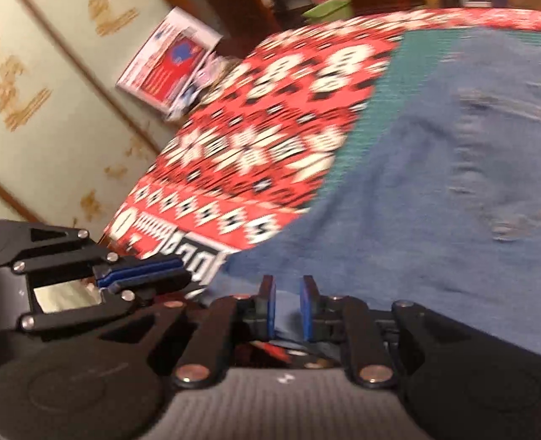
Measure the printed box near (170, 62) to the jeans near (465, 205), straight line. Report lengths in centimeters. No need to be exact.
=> About 160 cm
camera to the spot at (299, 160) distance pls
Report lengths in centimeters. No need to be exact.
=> About 33 cm
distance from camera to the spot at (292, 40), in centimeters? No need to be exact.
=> About 56 cm
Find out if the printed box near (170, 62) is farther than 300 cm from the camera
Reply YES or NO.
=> NO
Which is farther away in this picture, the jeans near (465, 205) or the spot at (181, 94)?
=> The spot at (181, 94)
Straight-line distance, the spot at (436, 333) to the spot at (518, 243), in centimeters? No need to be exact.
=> About 14 cm
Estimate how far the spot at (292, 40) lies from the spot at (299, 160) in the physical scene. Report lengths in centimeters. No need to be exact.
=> About 38 cm
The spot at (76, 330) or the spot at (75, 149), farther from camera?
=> The spot at (75, 149)
